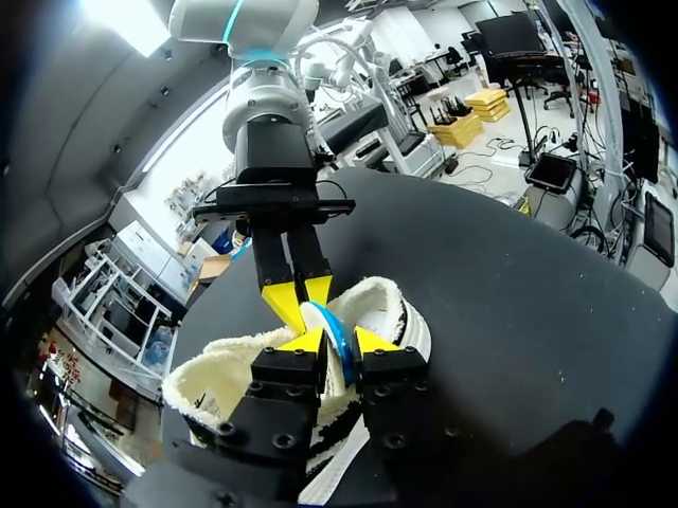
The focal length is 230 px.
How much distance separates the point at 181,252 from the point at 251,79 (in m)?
3.87

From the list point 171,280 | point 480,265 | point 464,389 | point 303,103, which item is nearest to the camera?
point 464,389

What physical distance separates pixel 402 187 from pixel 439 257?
0.15 metres

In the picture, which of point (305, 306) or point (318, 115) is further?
point (318, 115)

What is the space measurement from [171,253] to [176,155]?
6.600ft

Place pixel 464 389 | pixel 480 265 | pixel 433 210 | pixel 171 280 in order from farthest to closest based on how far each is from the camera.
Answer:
pixel 171 280 > pixel 433 210 > pixel 480 265 > pixel 464 389

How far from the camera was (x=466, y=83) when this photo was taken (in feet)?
10.51

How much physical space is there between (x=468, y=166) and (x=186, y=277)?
4.38 meters

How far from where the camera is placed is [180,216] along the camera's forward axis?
3878 millimetres

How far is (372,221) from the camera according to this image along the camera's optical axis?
29.5cm

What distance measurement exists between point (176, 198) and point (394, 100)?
177.04 inches

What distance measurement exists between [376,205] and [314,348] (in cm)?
25.5

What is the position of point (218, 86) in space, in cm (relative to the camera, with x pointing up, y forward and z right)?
(311.3, 294.9, -234.2)

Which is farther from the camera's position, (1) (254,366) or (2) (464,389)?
(2) (464,389)

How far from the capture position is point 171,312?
261.8 centimetres

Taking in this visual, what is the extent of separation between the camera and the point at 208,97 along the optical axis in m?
2.97

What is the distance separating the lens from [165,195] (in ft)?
11.67

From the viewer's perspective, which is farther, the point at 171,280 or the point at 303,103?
the point at 171,280

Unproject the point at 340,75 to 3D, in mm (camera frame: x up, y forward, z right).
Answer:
(974, 983, -4)

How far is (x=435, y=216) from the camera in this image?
0.23 meters

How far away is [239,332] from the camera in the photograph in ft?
0.99

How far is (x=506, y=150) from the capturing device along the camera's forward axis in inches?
52.04

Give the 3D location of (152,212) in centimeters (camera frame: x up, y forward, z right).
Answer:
(77.3, 342.0, -398.6)
